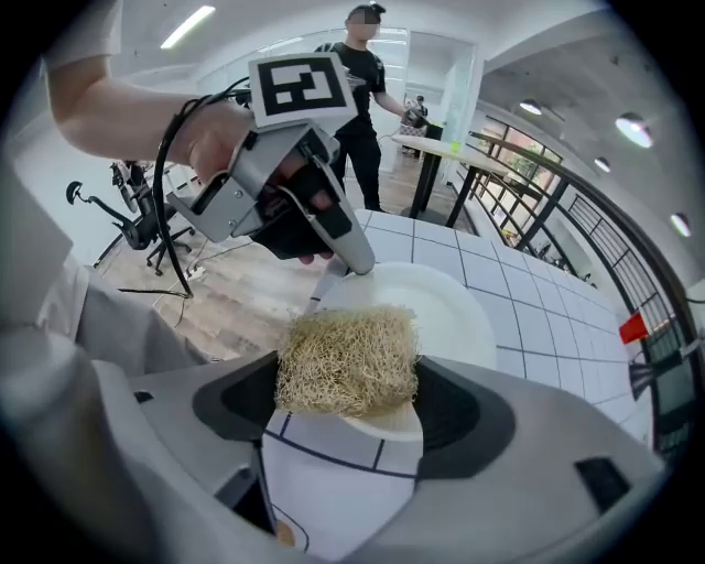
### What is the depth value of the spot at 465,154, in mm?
860

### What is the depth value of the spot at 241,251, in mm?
1265

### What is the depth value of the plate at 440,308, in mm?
152

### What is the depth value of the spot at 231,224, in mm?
107

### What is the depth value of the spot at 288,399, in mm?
70

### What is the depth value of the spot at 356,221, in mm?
128

